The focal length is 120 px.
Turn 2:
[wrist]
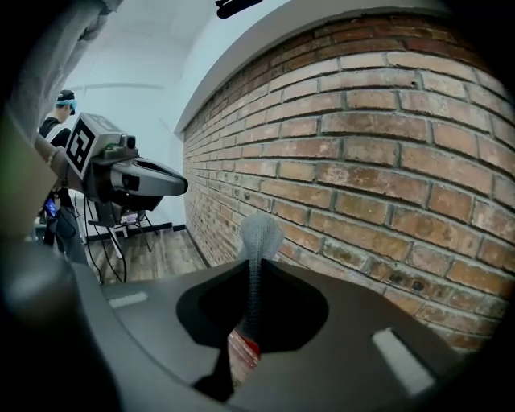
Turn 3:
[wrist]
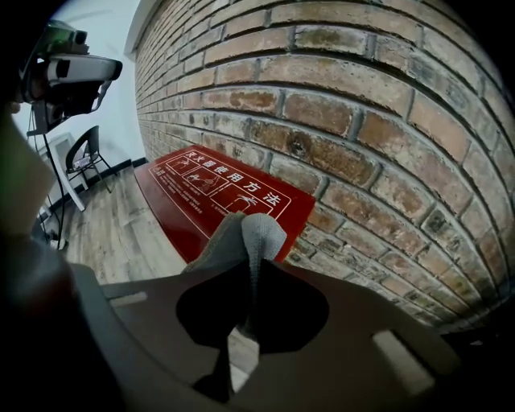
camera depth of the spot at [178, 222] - 135 mm
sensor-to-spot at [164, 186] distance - 178 mm
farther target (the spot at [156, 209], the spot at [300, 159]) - the spot at [300, 159]
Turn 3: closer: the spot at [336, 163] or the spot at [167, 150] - the spot at [336, 163]
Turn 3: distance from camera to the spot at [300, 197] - 191 mm
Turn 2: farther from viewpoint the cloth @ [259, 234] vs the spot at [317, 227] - the spot at [317, 227]
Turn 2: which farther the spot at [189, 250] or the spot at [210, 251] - the spot at [189, 250]
